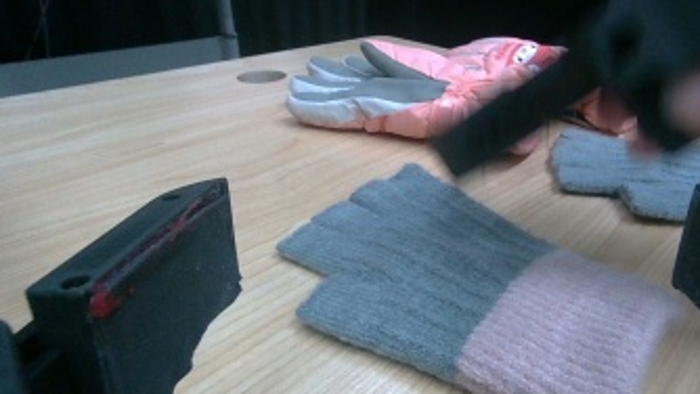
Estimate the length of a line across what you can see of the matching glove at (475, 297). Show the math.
True size ≈ 15.2 cm
Opposite edges: (310, 222), (642, 373)
Size in pixels = √((642 − 310)² + (373 − 222)²) = 365 px
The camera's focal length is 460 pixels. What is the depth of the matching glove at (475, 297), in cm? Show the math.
Distance = focal length × true size ÷ size in pixels = 460 × 15.2 ÷ 365 = 19.2 cm
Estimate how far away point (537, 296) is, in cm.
16.8
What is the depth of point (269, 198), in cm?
25.9
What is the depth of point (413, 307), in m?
0.172
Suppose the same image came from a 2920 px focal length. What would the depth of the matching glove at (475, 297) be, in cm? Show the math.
Distance = focal length × true size ÷ size in pixels = 2920 × 15.2 ÷ 365 = 121.6 cm
